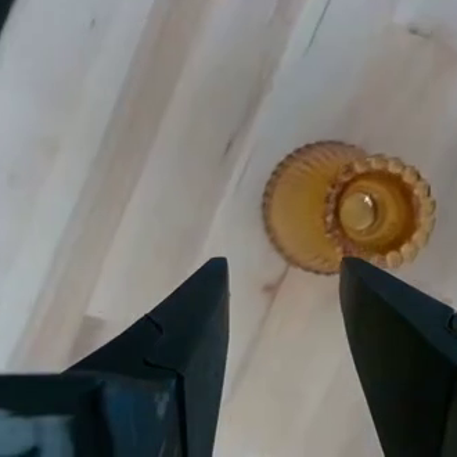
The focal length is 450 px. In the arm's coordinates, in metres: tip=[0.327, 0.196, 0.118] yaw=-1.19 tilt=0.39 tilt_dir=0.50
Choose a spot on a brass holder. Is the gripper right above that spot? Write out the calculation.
Brass holder: at (346, 200)
Going straight down, the gripper lands at: (283, 246)
Gap right in the picture ~ 0.019 m
Gap up in the picture ~ 0.021 m
Picture right, in the arm's axes = (cos(yaw), sin(yaw)) = (cos(-1.19), sin(-1.19)) = (0.372, -0.928)
Picture up, in the arm's axes = (-sin(yaw), cos(yaw)) = (0.928, 0.372)
Move = gap right * picture right + gap up * picture up = 0.019 * (0.372, -0.928) + 0.021 * (0.928, 0.372) = (0.027, -0.010) m
Target = tip + move = (0.327, 0.196) + (0.027, -0.010) = (0.354, 0.186) m
Length of the move = sqrt(0.027**2 + (-0.010)**2) = 0.029 m
Lined up (within 0.02 m)? 0.029 >= 0.02, so no
